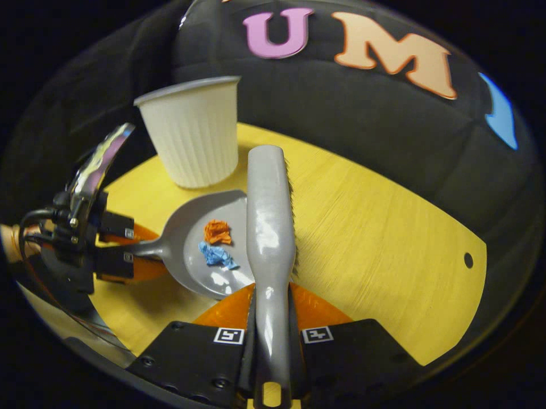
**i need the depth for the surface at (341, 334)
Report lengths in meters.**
0.062

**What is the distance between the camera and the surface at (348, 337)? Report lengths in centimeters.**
5.9

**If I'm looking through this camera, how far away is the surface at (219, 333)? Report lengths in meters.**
0.066

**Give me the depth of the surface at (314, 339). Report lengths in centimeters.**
6.2

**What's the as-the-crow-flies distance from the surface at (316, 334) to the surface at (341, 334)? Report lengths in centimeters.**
1.3

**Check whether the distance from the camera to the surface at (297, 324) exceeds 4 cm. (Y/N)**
Y

